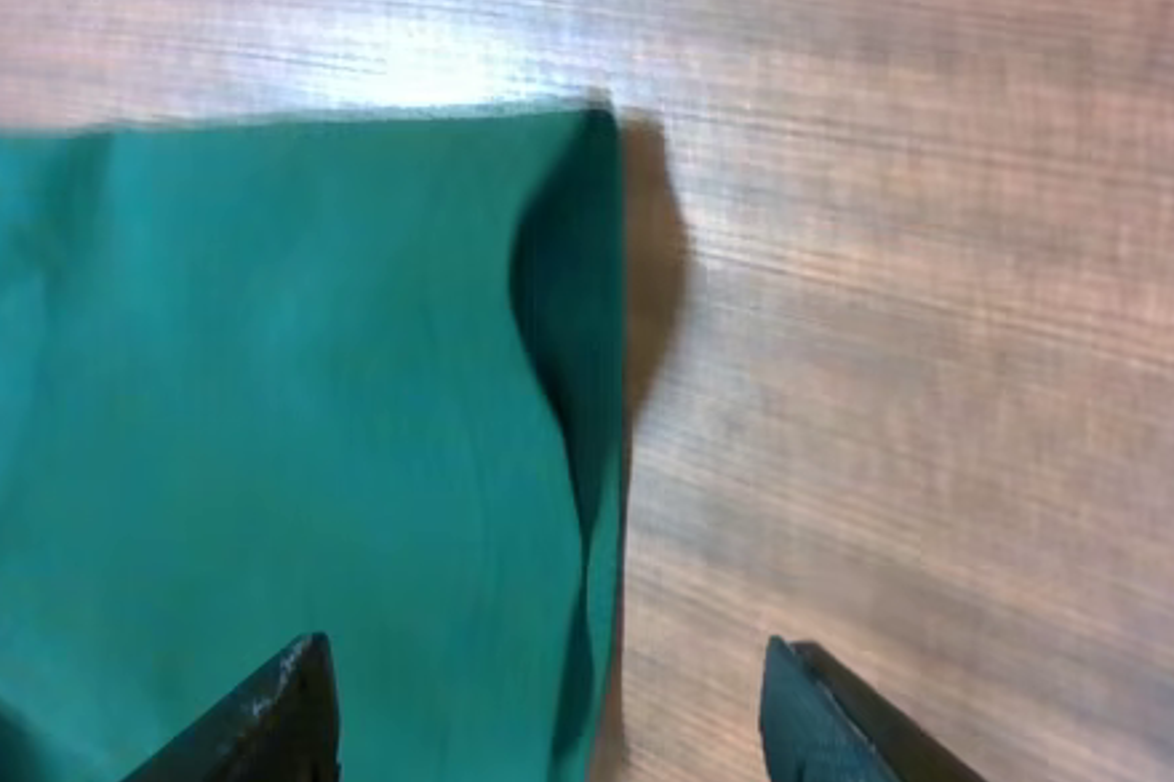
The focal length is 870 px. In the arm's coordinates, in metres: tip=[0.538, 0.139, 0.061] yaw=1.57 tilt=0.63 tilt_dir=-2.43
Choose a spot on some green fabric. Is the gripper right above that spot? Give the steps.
Green fabric: at (172, 380)
Going straight down, the gripper lands at: (735, 566)
Gap right in the picture ≈ -0.144 m
Gap up in the picture ≈ 0.034 m
Picture right, in the arm's axes = (cos(yaw), sin(yaw)) = (cos(1.57), sin(1.57)) = (0.001, 1.000)
Picture up, in the arm's axes = (-sin(yaw), cos(yaw)) = (-1.000, 0.001)
Move = gap right · picture right + gap up · picture up = -0.144 · (0.001, 1.000) + 0.034 · (-1.000, 0.001) = (-0.034, -0.144) m
New position = tip + move = (0.538, 0.139) + (-0.034, -0.144) = (0.504, -0.005) m
Distance to move = √((-0.034)² + (-0.144)²) = 0.148 m
Lined up (within 0.02 m)? 0.148 ≥ 0.02, so no
